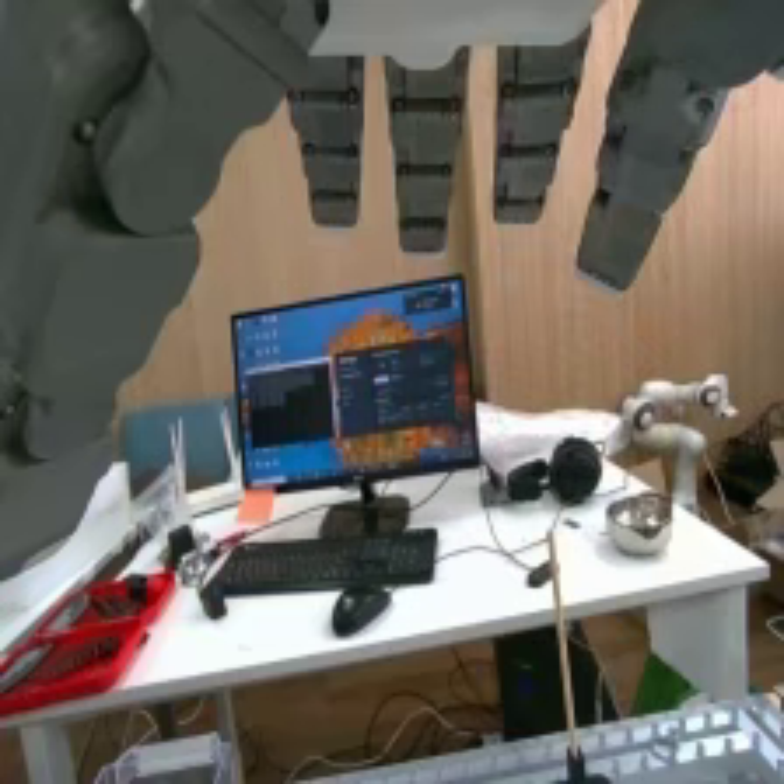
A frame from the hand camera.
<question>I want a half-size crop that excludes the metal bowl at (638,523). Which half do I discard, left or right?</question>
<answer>right</answer>
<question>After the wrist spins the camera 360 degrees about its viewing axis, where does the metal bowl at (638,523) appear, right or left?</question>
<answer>right</answer>
